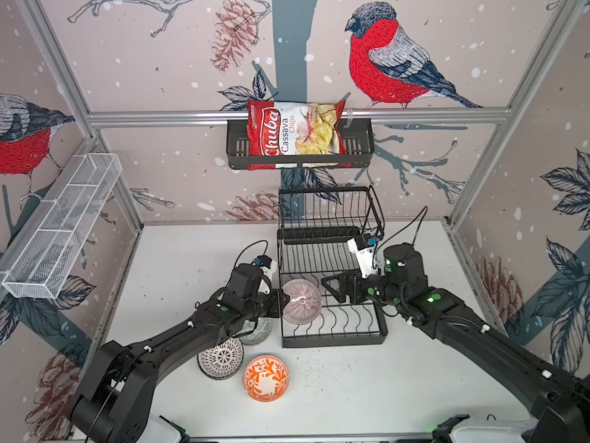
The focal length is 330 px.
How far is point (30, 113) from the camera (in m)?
0.767
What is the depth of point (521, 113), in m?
0.925
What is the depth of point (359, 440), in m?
0.780
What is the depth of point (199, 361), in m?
0.817
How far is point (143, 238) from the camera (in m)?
1.201
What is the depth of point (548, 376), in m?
0.445
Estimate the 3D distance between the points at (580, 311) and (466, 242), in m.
0.501
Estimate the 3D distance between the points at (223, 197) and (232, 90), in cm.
38.3
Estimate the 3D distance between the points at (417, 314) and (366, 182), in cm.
68.3
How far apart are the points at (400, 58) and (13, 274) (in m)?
1.021
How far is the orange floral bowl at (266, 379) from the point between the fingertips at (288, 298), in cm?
21.8
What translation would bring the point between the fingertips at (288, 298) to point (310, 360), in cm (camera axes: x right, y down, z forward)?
6.0, 17.1, 2.9
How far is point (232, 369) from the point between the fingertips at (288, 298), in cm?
22.6
